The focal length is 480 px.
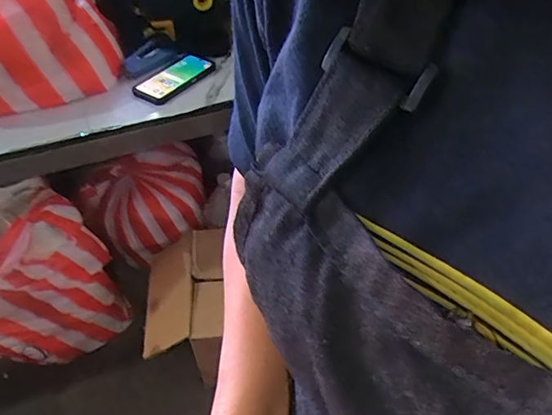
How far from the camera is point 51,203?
0.99 m

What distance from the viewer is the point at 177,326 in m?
1.06

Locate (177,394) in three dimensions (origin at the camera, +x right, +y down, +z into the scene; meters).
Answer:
(-0.265, 0.504, 1.302)

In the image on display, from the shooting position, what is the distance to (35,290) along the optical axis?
3.488 feet

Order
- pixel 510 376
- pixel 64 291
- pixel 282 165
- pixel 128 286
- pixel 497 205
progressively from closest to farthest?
pixel 510 376, pixel 497 205, pixel 282 165, pixel 64 291, pixel 128 286

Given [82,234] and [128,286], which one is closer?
[82,234]

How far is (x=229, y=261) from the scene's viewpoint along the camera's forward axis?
0.37 m

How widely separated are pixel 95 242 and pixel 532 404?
1114 mm

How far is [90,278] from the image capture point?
115.2 centimetres

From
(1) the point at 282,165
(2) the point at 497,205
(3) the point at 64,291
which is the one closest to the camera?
(2) the point at 497,205

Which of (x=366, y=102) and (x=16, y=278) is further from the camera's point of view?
(x=16, y=278)

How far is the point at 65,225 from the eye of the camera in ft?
3.40

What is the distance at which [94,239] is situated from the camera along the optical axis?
112.2 centimetres

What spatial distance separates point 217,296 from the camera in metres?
1.11

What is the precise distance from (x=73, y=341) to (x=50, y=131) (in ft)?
2.02

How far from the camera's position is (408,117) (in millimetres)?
163

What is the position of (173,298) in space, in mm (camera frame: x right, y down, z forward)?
(-235, 209, 1110)

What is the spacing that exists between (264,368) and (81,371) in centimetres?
111.6

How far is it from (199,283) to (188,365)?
1.098 ft

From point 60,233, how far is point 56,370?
0.46 m

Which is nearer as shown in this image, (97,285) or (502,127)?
(502,127)

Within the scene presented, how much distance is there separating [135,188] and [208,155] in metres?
0.32

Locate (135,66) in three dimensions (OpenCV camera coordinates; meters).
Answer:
(-0.275, -0.275, 0.945)
